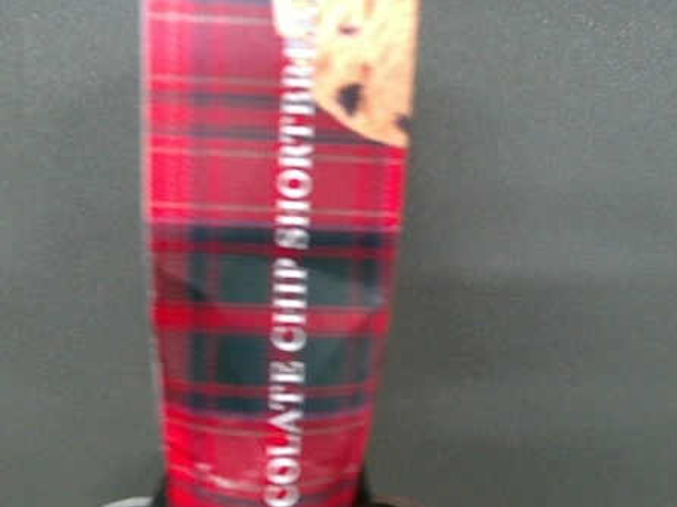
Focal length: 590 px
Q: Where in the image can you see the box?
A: x=273, y=281
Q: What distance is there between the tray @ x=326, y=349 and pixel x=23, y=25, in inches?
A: Not in view
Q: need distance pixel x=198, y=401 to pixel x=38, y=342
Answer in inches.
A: 3.7
